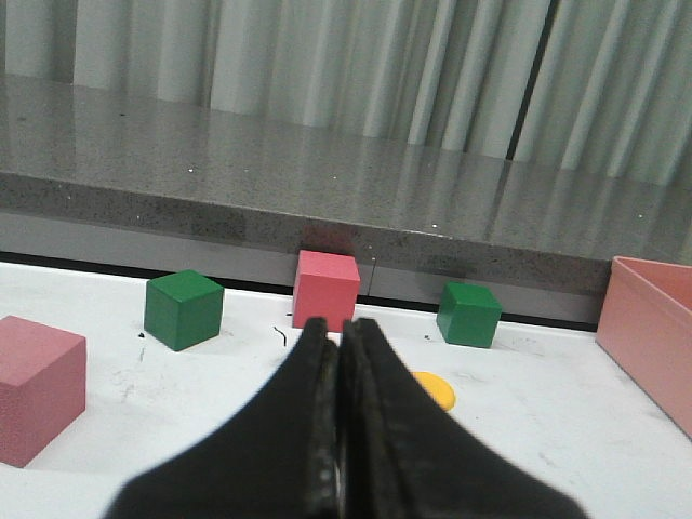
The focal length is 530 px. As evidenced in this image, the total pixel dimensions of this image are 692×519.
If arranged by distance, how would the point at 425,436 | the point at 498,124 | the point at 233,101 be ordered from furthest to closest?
the point at 498,124, the point at 233,101, the point at 425,436

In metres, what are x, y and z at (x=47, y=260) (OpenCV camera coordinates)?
(-0.316, 0.026, 0.564)

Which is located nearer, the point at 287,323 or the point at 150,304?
the point at 150,304

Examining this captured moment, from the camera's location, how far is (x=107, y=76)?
107.8cm

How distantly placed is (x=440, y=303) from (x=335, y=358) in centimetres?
48.7

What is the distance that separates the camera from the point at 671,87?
4.016 ft

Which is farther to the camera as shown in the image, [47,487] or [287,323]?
[287,323]

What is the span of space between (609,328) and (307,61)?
79.8 cm

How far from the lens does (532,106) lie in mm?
1185

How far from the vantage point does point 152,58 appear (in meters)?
1.093

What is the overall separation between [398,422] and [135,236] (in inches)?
21.05

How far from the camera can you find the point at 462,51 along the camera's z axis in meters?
1.152

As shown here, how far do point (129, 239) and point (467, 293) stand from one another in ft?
1.182

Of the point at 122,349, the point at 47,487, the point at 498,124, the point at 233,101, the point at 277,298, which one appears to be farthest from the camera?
the point at 498,124

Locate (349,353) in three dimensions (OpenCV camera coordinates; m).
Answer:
(0.001, 0.024, 0.108)

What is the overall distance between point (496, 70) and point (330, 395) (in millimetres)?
1193

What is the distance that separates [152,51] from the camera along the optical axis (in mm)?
1088

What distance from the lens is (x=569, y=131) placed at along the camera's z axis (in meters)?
1.216

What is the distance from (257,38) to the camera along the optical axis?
3.583ft

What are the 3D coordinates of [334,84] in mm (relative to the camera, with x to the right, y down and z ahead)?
(-26, -327, 1152)

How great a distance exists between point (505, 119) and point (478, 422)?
2.921ft

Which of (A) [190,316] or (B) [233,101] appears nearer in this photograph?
(A) [190,316]

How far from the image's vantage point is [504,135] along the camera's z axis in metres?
1.202
